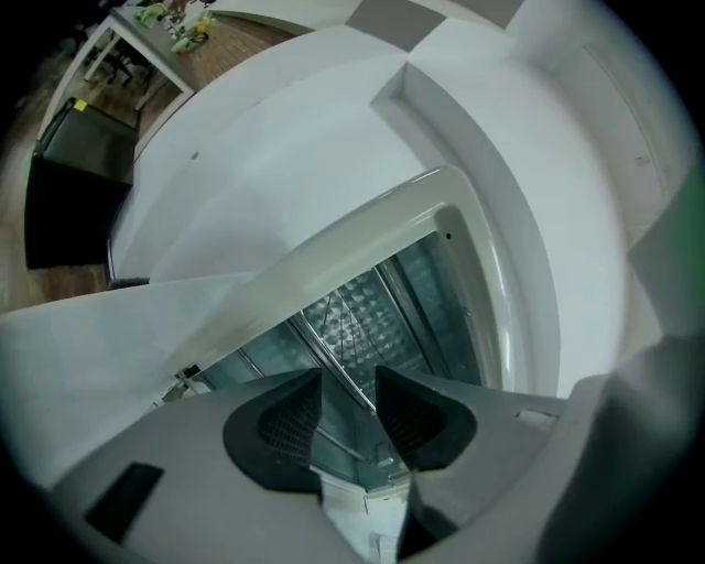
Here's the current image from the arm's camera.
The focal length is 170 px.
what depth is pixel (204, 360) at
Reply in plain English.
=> Depth: 8 cm.
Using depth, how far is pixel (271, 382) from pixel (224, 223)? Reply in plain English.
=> ~61 cm
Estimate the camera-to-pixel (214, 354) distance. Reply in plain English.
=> It's 8 cm away.
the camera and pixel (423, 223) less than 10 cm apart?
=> Yes
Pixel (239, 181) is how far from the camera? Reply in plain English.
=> Depth: 46 cm.
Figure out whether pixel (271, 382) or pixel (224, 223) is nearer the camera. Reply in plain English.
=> It looks like pixel (271, 382) is nearer.
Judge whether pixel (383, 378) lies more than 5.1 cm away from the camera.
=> Yes
